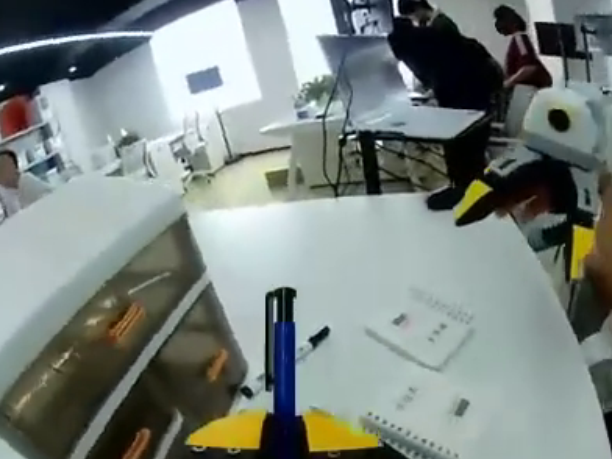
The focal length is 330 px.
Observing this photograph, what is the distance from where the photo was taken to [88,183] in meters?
0.271

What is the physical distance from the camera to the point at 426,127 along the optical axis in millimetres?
683

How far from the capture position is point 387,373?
12.20 inches

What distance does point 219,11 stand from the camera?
394.8 centimetres

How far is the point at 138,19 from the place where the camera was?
3.615 metres

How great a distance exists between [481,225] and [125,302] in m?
0.558

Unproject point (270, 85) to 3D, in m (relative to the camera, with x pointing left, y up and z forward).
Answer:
(0.474, 2.082, 4.408)

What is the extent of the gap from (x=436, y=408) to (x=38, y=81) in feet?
19.797

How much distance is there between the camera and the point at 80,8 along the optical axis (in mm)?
2621

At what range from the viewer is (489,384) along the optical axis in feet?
0.868

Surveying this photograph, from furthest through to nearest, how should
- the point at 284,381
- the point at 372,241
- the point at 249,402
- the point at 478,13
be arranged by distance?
the point at 478,13 > the point at 372,241 > the point at 249,402 > the point at 284,381

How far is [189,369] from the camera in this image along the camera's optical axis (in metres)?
0.247

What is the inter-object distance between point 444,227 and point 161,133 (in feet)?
16.659

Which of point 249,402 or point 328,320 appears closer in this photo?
point 249,402

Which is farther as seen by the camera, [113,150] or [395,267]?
[113,150]

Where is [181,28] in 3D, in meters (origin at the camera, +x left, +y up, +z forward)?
(1.790, 3.078, 4.061)

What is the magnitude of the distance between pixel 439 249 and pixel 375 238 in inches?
4.56

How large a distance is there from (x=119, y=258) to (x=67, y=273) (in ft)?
0.131

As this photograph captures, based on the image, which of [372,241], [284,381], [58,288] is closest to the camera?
[284,381]

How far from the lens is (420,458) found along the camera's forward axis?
21.7 centimetres

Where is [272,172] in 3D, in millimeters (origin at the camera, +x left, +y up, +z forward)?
(341, 590, 3366)

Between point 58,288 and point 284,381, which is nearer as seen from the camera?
point 284,381

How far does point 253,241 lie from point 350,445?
58.8 cm
